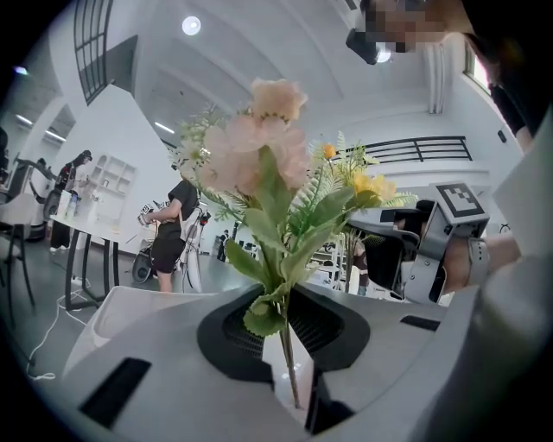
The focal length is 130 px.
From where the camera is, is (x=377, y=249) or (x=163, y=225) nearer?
(x=377, y=249)

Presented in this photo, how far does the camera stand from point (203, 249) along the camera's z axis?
4.406 metres

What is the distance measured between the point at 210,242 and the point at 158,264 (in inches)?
164.74

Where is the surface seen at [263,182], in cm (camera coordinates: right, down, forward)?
(-1.0, -2.7, 9.1)

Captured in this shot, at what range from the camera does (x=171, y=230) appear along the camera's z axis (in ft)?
2.603

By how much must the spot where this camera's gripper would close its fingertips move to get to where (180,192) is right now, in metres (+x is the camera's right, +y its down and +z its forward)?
(-0.723, -0.254, 0.710)

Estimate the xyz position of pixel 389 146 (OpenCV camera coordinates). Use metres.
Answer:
(2.538, -1.681, 2.181)

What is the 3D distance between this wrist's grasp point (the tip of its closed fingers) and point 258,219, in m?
0.061

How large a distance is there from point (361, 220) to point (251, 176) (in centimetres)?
14.3

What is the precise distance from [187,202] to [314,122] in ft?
15.411

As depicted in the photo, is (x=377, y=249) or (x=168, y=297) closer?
(x=377, y=249)

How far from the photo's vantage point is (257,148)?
8.4 centimetres

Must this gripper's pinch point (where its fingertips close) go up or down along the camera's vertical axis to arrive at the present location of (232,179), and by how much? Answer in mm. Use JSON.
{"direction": "up", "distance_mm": 83}

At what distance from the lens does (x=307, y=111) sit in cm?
368.0

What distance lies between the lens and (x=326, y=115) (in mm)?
3429

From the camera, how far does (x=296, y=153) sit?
8.9 cm

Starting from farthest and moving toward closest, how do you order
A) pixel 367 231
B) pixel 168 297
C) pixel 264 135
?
pixel 168 297
pixel 367 231
pixel 264 135

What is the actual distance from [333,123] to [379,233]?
15.368 ft

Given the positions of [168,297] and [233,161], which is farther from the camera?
[168,297]

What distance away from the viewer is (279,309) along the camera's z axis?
95mm

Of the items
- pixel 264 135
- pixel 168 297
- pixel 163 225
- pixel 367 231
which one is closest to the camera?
pixel 264 135

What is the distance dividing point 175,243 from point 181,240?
4.7 cm

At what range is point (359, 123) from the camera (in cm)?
285.9

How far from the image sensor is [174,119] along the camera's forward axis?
12.538 ft

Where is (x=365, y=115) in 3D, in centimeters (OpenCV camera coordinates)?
(250.1, -300.5, 269.7)

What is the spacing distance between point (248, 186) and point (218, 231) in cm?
516.6

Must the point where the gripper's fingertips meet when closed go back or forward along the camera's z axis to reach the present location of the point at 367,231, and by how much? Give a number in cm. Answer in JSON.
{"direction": "forward", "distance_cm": 4.0}
